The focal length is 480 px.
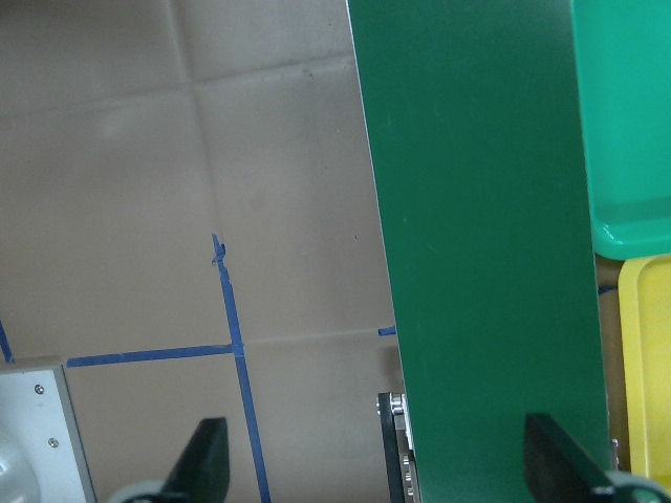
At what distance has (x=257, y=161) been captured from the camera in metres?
0.44

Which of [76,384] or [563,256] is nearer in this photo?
[563,256]

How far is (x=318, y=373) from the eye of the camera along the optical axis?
1.525ft

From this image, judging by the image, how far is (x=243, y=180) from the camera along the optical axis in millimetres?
443

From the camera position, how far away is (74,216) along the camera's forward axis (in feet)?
1.54

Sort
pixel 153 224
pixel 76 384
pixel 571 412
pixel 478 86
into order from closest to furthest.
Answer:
pixel 478 86 → pixel 571 412 → pixel 153 224 → pixel 76 384

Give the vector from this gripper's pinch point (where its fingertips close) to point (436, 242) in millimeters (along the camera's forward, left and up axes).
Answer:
(198, -59, 64)

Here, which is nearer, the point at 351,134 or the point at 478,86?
the point at 478,86

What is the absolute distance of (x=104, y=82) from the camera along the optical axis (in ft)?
1.46

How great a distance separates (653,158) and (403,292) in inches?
9.32

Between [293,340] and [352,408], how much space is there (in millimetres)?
88

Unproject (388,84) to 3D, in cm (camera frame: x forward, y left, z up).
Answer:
(34.3, -3.3, 11.6)

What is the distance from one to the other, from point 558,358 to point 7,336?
528 mm

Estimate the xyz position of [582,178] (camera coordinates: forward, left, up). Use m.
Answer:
(0.338, -0.168, 0.049)

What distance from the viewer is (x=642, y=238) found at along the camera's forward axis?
0.38 meters

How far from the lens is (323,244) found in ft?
1.46

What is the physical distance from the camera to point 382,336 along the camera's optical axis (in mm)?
451

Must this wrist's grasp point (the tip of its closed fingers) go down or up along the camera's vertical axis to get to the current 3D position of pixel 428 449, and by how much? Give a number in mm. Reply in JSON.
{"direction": "down", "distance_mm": 100}

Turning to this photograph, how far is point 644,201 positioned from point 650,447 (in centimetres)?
22.5

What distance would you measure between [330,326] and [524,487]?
20.7 centimetres

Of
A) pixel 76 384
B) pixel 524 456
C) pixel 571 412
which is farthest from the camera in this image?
pixel 76 384

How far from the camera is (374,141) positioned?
351 millimetres

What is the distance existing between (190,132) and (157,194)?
67mm

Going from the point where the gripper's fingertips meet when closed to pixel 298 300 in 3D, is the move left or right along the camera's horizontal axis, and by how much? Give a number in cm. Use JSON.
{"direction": "left", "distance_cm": 5.2}

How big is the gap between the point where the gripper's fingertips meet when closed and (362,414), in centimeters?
32.2

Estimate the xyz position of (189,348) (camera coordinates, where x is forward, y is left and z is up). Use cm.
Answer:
(47.7, 15.0, -9.9)

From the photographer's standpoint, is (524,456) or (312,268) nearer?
(524,456)
